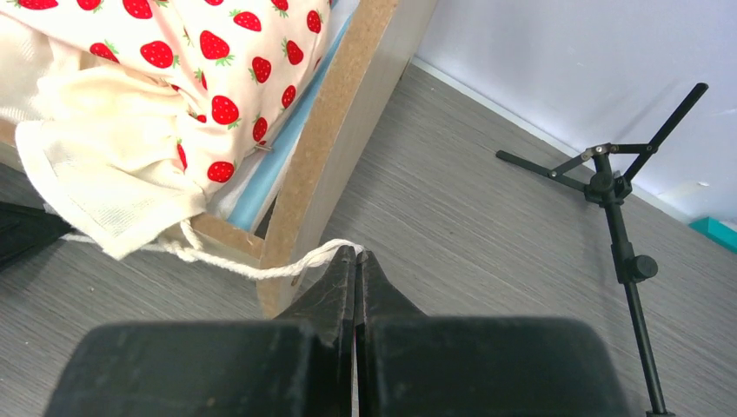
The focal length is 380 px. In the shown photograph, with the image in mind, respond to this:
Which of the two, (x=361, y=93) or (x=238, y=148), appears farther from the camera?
(x=238, y=148)

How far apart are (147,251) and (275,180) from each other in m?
0.149

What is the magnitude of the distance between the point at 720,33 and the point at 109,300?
569 millimetres

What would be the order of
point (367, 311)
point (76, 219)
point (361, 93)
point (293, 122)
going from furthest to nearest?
point (293, 122) → point (76, 219) → point (361, 93) → point (367, 311)

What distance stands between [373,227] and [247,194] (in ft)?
0.496

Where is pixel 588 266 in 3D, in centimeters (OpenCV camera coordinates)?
(24.4, 5.7, 40.4)

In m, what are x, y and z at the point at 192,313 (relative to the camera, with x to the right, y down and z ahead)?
(-0.141, 0.082, 0.307)

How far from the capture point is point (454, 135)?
0.438 metres

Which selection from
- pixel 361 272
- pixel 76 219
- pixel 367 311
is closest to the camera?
pixel 367 311

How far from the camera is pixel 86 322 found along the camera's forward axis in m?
0.289

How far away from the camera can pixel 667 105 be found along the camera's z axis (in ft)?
1.292

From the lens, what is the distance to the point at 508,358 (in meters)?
0.033

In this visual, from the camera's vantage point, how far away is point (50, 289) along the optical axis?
0.960 ft

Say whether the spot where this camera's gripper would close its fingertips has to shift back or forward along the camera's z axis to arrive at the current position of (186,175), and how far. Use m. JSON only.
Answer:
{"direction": "forward", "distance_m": 0.074}

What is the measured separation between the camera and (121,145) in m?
0.216

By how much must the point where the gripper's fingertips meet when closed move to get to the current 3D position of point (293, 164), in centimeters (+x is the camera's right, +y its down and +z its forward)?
(-2.3, -3.6, -1.0)

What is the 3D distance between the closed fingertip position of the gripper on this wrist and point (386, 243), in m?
0.219

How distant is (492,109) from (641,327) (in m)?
0.284

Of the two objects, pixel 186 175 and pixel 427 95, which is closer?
pixel 186 175

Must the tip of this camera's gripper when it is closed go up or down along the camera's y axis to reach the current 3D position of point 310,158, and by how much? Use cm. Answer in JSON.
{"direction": "up", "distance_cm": 3.8}

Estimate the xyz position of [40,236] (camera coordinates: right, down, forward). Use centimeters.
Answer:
(-25.0, 1.8, 28.7)

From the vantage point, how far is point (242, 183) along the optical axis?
25.1 cm

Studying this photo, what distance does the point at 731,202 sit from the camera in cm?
44.5

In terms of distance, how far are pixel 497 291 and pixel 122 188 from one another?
325 mm

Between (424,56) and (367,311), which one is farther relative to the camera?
(424,56)

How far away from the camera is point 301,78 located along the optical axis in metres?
0.268

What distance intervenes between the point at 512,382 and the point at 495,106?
0.491 metres
